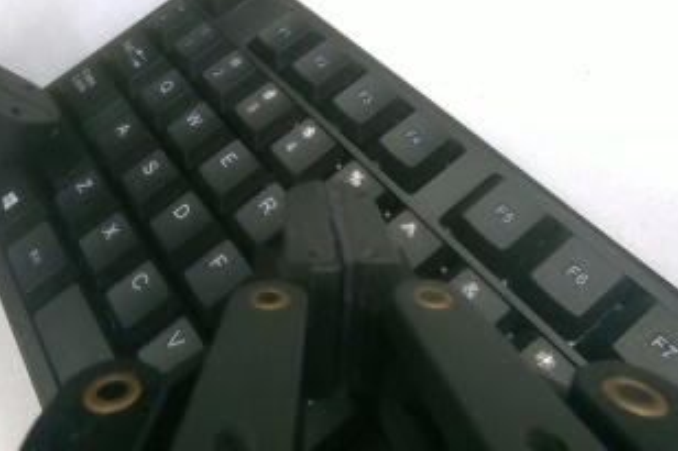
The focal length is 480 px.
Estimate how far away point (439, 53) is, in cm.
16.4
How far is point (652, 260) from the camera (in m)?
0.120
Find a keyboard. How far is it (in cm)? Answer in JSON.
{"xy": [227, 104], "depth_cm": 14.4}
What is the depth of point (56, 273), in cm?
12.9
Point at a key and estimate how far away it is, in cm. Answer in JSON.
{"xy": [69, 331], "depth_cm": 12.1}
